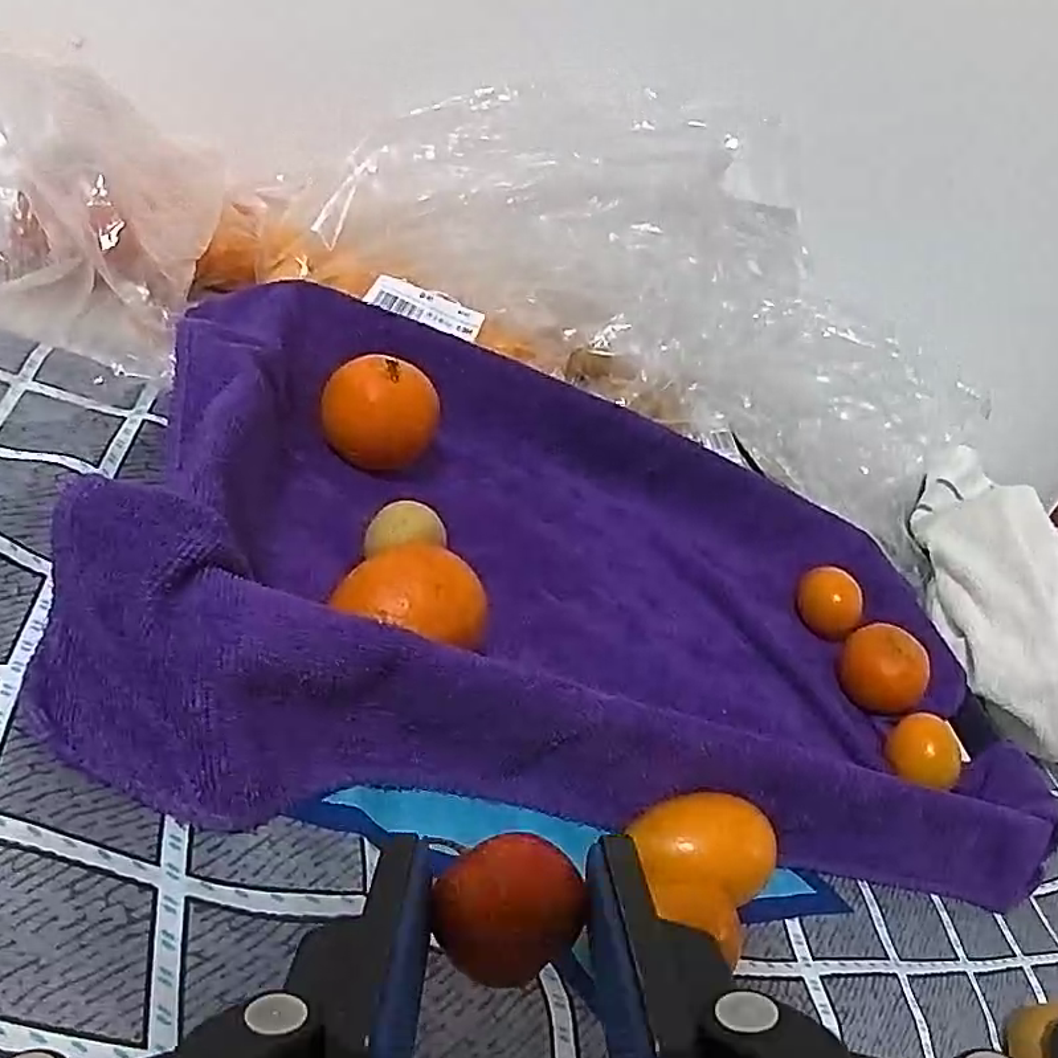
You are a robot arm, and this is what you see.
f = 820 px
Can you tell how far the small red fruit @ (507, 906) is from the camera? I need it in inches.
~4.2 inches
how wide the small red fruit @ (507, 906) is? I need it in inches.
~0.9 inches
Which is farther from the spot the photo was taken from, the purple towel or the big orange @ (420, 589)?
the purple towel
